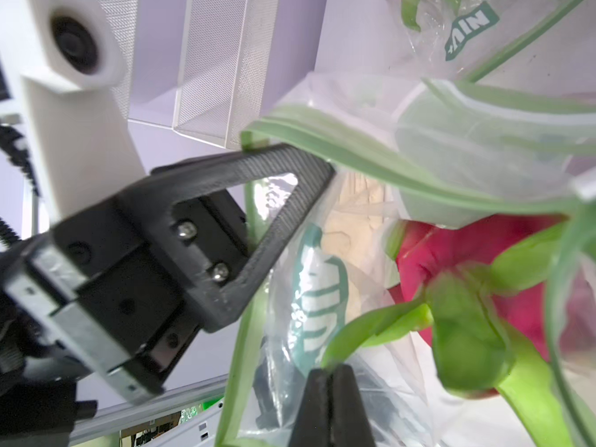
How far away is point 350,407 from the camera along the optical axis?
7.5 centimetres

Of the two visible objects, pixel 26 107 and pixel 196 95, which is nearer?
pixel 26 107

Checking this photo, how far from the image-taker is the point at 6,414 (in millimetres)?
173

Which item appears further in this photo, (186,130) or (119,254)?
(186,130)

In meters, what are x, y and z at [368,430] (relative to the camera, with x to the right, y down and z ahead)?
(0.016, 0.044, 0.068)

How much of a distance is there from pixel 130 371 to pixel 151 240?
44 mm

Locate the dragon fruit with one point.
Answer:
(484,267)

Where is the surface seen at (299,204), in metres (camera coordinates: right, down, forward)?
(0.001, -0.007, 0.115)

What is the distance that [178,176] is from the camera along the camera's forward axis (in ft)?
0.37

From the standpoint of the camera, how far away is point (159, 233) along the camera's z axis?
4.75 inches

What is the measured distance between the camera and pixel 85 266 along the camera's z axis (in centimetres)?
10.6

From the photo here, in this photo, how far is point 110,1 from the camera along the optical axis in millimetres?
337

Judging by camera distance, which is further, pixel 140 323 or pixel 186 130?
pixel 186 130

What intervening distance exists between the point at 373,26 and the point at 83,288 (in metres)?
0.49

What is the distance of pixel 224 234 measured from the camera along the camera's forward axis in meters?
0.14

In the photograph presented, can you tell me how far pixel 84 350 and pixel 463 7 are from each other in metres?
0.40

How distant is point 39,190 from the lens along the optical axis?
0.395ft

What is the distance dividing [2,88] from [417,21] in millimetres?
369
